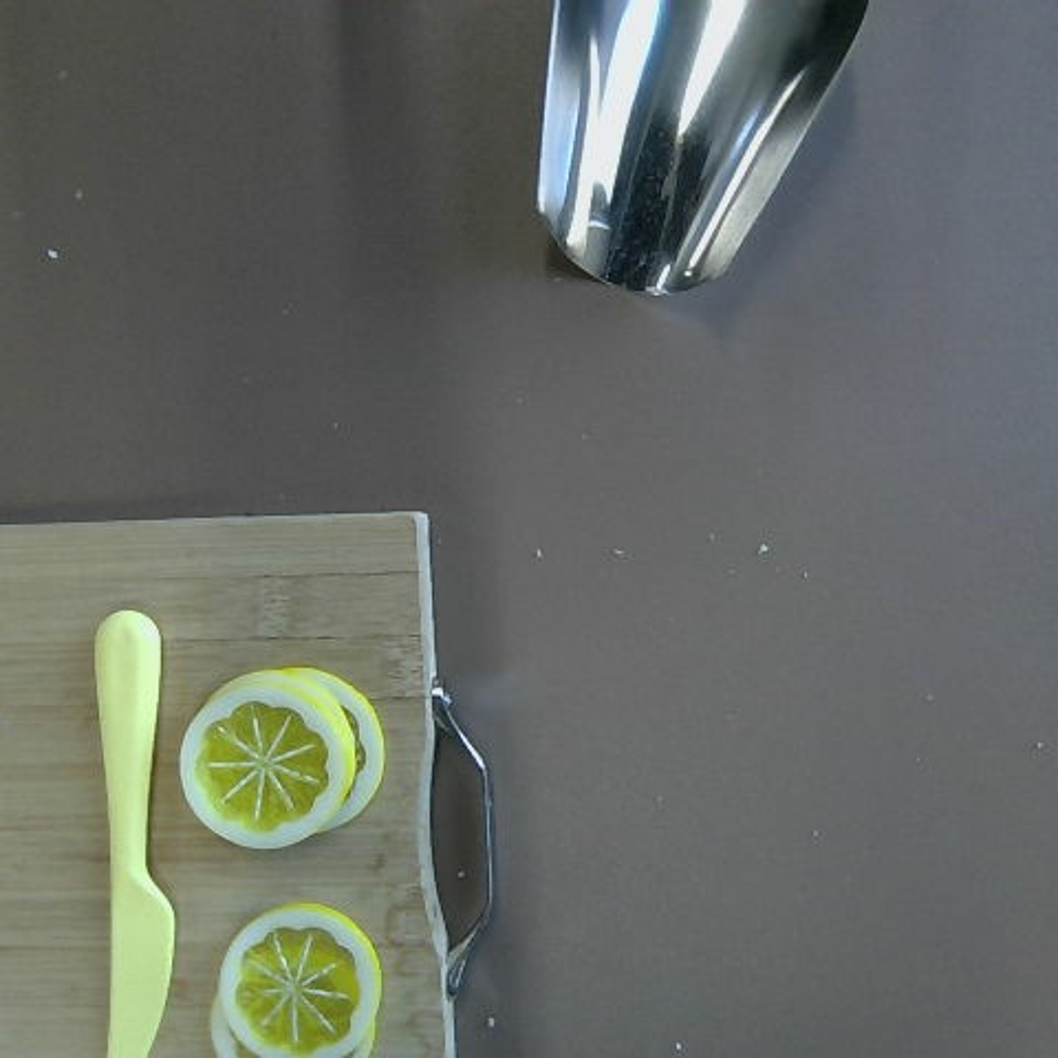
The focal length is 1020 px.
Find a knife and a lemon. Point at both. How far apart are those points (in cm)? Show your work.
Knife: at (128, 638), depth ≈ 35.4 cm
Lemon: at (300, 975), depth ≈ 36.1 cm
Offset across the image ≈ 13.3 cm
Depth offset = 36.1 − 35.4 = 0.7 cm
Total distance = √(offset across the image² + depth offset²) = √(13.3² + 0.7²) = 13.3 cm
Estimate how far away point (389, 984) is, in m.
0.37
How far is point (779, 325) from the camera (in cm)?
36.3
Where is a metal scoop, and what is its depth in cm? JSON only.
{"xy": [682, 100], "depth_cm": 33.6}
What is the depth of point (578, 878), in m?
0.38
